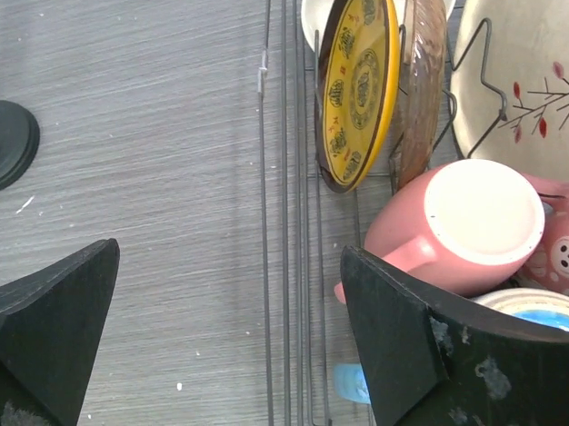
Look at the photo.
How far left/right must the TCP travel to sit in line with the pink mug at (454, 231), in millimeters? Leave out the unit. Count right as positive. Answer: +115
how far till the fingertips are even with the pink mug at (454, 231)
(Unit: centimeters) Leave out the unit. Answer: 3.6
